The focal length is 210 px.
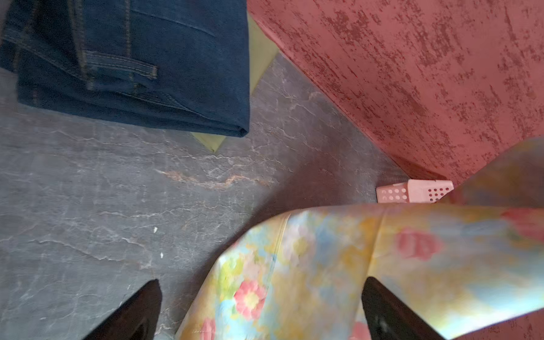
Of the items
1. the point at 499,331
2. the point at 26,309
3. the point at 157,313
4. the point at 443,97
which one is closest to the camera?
the point at 157,313

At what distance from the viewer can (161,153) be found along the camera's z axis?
255 millimetres

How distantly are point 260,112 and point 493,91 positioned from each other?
44.5cm

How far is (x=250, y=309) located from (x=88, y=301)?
164mm

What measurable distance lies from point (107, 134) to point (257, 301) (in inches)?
9.72

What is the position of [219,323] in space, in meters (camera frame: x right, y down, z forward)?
(-0.059, 0.160, 0.224)

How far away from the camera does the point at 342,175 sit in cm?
48.4

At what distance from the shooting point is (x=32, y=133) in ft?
0.614

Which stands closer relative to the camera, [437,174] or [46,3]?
[46,3]

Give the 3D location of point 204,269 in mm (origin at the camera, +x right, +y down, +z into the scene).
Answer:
(-88, 122, 264)

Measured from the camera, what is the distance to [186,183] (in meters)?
0.268

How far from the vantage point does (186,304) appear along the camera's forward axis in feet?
0.805

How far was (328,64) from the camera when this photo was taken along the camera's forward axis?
0.454 meters

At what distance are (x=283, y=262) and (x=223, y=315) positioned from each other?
0.289 feet

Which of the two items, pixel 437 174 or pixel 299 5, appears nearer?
pixel 299 5

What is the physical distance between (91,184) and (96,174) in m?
0.011

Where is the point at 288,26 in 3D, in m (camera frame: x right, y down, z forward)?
(0.030, -0.261, 0.406)

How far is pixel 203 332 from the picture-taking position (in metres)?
0.213

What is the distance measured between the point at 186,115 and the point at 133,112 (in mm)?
58

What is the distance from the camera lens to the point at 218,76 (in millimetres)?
248

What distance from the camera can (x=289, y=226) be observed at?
0.251m

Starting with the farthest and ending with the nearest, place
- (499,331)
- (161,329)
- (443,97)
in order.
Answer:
(499,331) > (443,97) > (161,329)

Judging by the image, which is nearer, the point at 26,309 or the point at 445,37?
the point at 26,309
